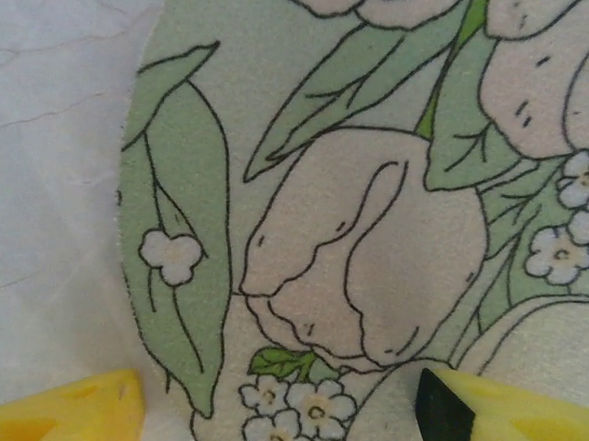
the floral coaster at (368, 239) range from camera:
8.4 cm
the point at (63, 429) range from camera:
6.3 cm
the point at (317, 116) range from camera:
7.8 cm
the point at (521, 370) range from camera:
9.2 cm
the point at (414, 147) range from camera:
8.0 cm
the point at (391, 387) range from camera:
9.1 cm
